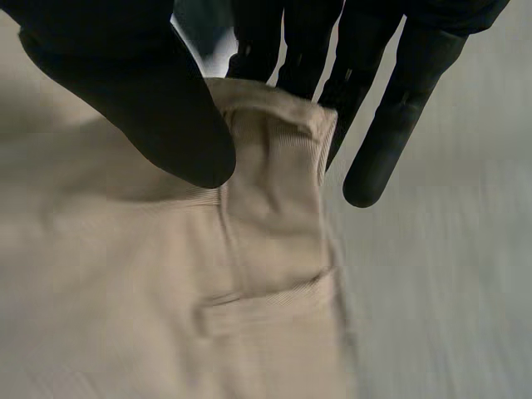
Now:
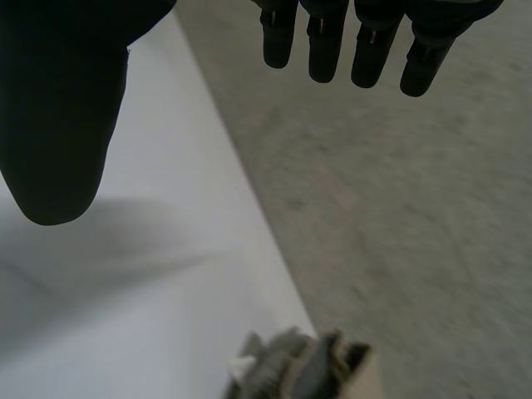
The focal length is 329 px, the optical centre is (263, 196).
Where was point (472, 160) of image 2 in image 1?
[498, 330]
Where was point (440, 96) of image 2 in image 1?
[480, 251]
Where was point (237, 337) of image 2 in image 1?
out of view
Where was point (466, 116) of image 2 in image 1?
[502, 281]
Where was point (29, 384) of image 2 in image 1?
out of view
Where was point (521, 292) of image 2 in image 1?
out of view
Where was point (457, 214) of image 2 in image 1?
[468, 384]
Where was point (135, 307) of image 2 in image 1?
out of view
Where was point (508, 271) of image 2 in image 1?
out of view
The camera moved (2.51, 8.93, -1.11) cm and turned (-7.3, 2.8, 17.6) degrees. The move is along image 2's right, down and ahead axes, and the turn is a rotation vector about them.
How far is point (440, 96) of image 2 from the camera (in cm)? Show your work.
Same point in image 1: (480, 251)
Lens distortion: small
Corrected for the turn = (480, 251) rotated by (7.3, -2.8, -17.6) degrees = (458, 145)
Disparity in y = 145 - 96 = 49 px
Pixels from centre = 145 - 196 = -51 px
Depth = (focal length * move down - pixels from centre * move ahead) / disparity = (329 * 8.93 - (-51) * (-1.11)) / 49 = (2937.97 - 56.61) / 49 = 2881.36 / 49 = 58.8 cm
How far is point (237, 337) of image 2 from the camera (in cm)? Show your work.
Same point in image 1: out of view, so can't triangulate
Depth by eye ~ 36.5 cm
